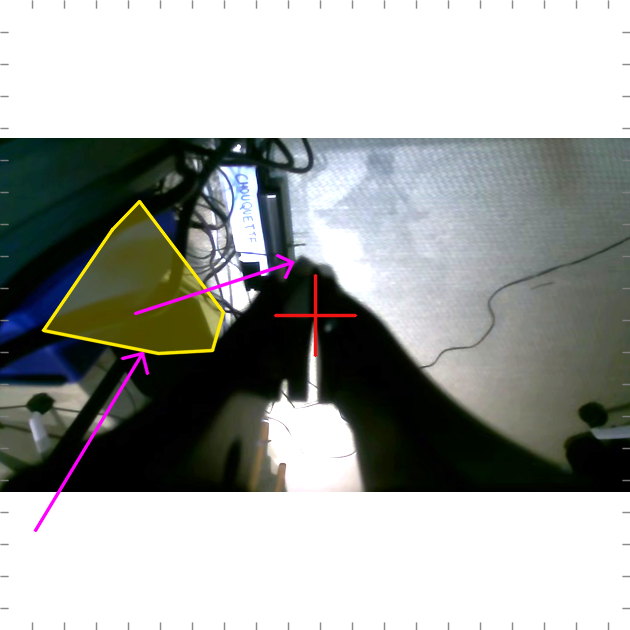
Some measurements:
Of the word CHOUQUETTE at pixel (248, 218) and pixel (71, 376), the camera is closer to pixel (71, 376).
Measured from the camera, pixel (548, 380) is 87.9 cm away.
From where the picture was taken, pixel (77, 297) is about 13.7 cm away.
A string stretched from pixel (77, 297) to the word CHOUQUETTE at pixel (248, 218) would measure 51.2 cm.
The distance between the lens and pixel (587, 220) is 63.4 cm.
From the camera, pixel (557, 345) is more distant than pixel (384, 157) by 23.2 cm.
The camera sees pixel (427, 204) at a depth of 62.2 cm.
